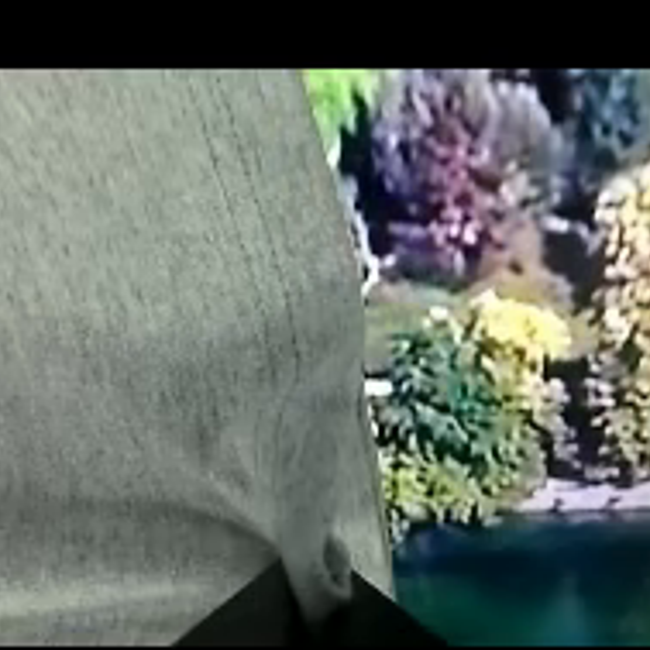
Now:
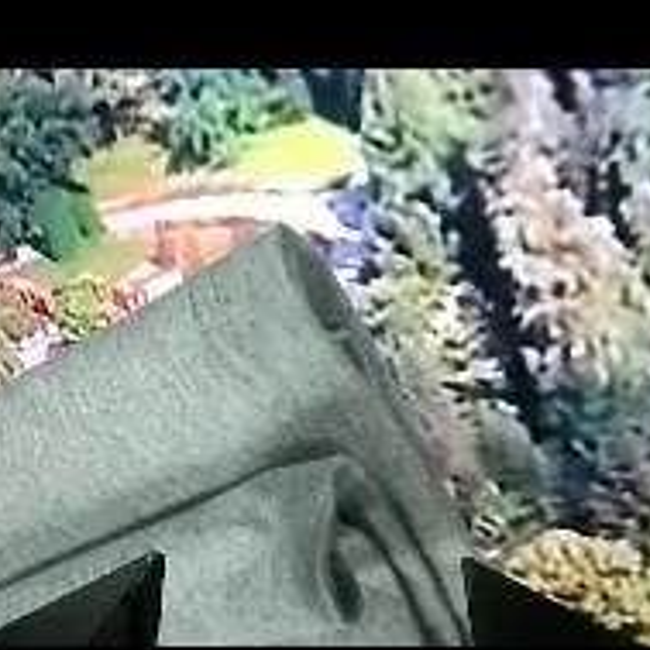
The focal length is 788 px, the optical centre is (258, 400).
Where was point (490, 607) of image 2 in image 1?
on the gripper
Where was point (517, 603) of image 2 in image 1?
on the gripper
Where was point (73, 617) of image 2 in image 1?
on the gripper
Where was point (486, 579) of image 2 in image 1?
on the gripper
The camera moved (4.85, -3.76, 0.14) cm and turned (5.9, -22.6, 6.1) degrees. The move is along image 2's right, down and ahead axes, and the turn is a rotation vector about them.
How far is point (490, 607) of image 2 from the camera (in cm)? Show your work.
Match in image 1: it moves with the camera, so can't triangulate
Estimated depth ≈ 17.1 cm
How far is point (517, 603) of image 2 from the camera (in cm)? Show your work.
Match in image 1: it moves with the camera, so can't triangulate
Estimated depth ≈ 16.0 cm
